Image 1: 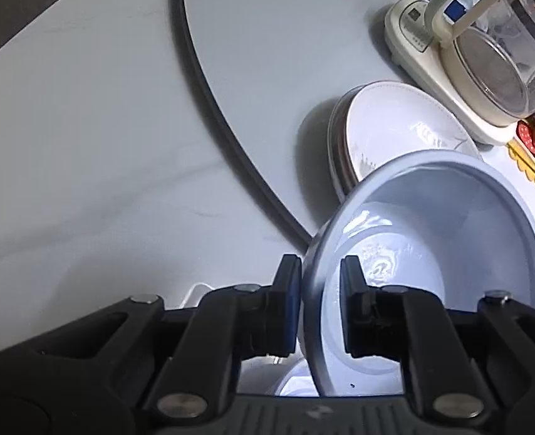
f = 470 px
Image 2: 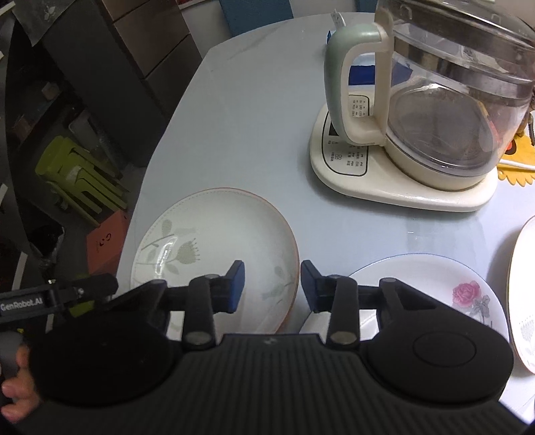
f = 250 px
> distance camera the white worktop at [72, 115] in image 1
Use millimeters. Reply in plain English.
Looks like 353 mm.
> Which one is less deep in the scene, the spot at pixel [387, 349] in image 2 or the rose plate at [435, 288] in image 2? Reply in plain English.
The spot at pixel [387, 349] in image 2, I think.
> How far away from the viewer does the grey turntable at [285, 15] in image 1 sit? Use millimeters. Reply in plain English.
495 mm.
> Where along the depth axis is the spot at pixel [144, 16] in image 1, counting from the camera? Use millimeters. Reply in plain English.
Estimated at 427 mm.
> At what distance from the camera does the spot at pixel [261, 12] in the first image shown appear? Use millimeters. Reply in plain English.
It's about 477 mm away.
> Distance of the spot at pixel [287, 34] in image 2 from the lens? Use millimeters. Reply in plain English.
Estimated at 598 mm.
